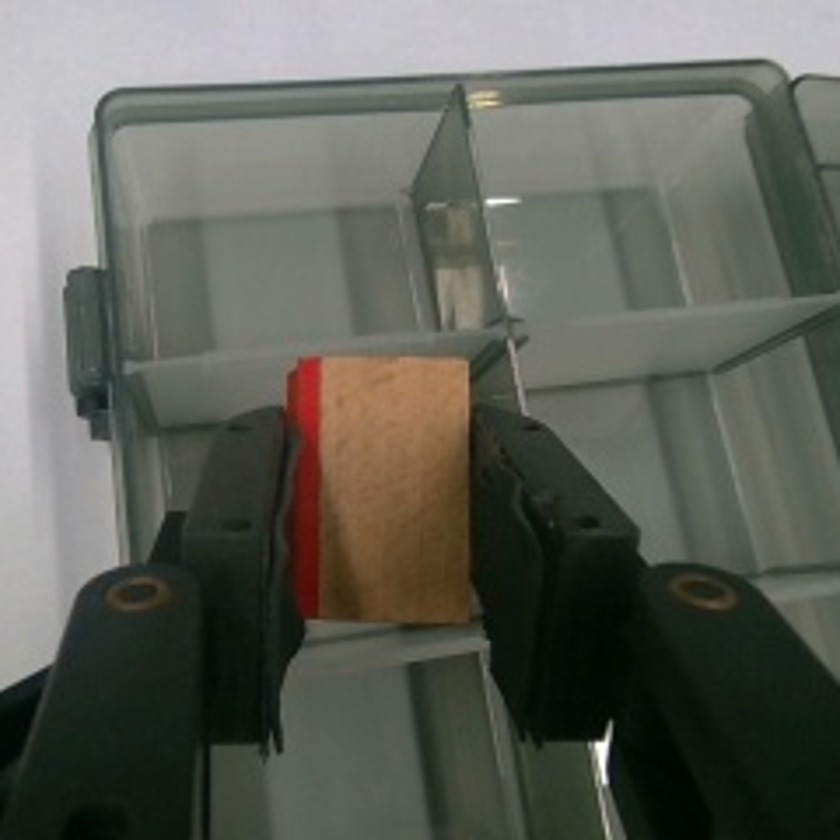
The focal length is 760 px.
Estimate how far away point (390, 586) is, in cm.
8.5
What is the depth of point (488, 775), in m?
0.148
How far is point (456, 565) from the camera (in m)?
0.085
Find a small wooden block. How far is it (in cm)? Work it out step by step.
Position in the image: (379, 411)
Edges: (377, 357), (381, 620)
Size in the image = √((381 − 377)² + (620 − 357)²) = 263 px
Physical size ≈ 2.9 cm
Distance = focal length × physical size / size in the image = 760 × 2.9 / 263 = 8.4 cm
